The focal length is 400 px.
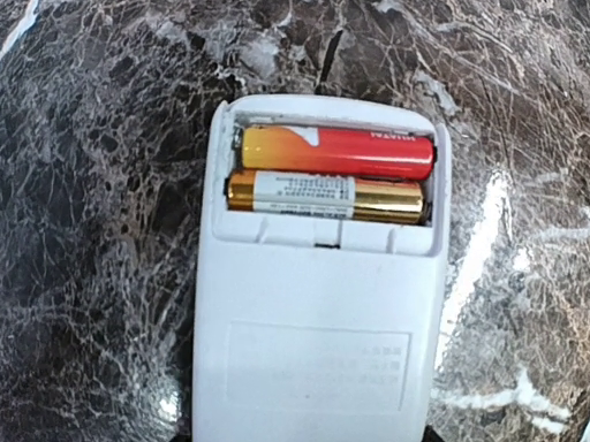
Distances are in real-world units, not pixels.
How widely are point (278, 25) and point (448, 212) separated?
2.66 inches

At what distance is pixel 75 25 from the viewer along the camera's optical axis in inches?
3.96

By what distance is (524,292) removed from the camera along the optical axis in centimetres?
9.7

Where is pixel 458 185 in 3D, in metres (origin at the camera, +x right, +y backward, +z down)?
(0.043, -0.099, -0.010)

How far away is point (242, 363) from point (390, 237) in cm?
4.1

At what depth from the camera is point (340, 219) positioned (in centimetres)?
8.3

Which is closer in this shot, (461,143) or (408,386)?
(408,386)

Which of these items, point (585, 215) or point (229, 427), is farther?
point (585, 215)

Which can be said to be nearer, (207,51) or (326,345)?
(326,345)

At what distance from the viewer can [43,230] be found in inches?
3.77

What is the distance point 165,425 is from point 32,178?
79mm

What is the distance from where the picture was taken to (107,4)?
101 mm

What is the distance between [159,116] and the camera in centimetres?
9.9

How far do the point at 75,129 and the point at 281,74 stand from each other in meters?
0.060

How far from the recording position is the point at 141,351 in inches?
3.70

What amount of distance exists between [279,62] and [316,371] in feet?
0.254

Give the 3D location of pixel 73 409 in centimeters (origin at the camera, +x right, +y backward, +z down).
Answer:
(-6.4, -9.2, 5.3)

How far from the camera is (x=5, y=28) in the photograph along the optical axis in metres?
0.100

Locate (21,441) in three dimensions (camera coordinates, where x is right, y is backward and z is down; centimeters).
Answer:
(-8.7, -9.0, 6.8)

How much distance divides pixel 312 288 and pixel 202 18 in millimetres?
81

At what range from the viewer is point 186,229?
0.097 metres
